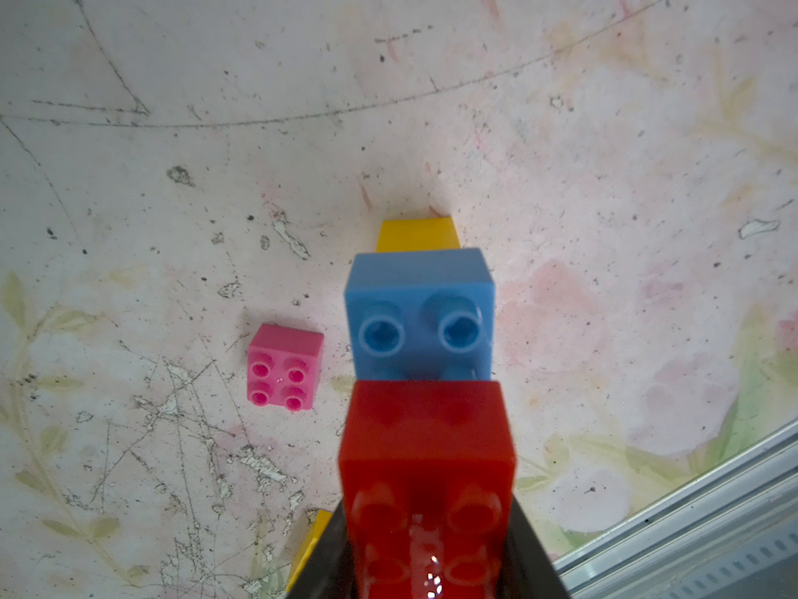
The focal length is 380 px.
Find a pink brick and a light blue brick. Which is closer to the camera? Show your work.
Pink brick: at (285, 351), depth ~ 17.6 cm
Light blue brick: at (416, 297), depth ~ 8.0 cm
Comparison: 8.0 < 17.6
Closer to the camera: light blue brick
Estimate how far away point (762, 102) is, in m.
0.153
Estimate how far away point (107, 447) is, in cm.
22.4
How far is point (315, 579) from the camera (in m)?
0.068
